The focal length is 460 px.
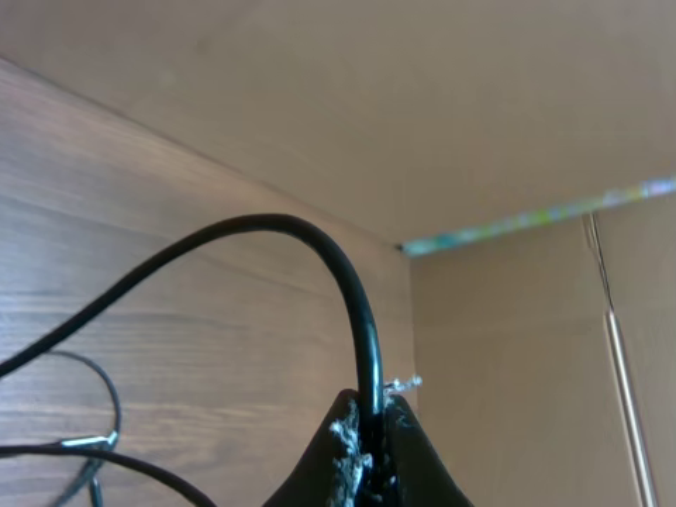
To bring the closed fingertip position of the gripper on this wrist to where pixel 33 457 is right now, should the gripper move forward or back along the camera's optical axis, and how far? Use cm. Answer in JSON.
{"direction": "forward", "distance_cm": 39.3}

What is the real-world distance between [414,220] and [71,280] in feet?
2.151

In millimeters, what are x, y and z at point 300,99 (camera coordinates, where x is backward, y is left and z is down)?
(-625, 49, -209)

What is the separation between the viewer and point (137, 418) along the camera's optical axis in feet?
1.880

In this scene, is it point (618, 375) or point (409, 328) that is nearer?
point (618, 375)

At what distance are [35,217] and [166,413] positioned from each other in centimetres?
27.9

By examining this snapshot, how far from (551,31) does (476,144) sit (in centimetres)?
23.0

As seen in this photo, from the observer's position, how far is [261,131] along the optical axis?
69.4 centimetres

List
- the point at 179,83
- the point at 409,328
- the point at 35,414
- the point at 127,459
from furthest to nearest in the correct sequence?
1. the point at 409,328
2. the point at 179,83
3. the point at 127,459
4. the point at 35,414

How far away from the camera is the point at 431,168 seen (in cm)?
79.0

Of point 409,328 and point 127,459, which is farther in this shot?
point 409,328

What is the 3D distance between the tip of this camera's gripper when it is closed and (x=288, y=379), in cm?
70.4

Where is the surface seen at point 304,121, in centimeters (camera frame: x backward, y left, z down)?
(-67.1, 4.7, -19.1)

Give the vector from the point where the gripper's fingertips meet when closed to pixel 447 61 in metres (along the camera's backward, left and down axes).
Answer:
(-0.459, -0.127, -0.272)

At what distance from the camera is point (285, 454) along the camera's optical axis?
72.9 cm

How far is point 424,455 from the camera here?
2.58 inches

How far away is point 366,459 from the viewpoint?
0.261 feet

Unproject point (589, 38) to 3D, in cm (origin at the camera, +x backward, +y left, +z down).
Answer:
(-50.9, -29.5, -25.3)

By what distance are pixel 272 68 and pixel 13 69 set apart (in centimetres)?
29.7

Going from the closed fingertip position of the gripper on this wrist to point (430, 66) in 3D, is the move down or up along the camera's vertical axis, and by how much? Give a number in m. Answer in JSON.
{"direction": "up", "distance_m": 0.267}

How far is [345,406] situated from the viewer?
84 millimetres

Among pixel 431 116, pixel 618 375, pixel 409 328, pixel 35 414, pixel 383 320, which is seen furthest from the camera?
pixel 409 328

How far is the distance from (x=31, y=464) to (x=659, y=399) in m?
0.920

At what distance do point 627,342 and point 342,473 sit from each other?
3.072 ft

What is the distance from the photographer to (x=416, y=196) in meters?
0.887

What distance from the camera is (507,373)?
0.941 m

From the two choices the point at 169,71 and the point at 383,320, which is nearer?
the point at 169,71
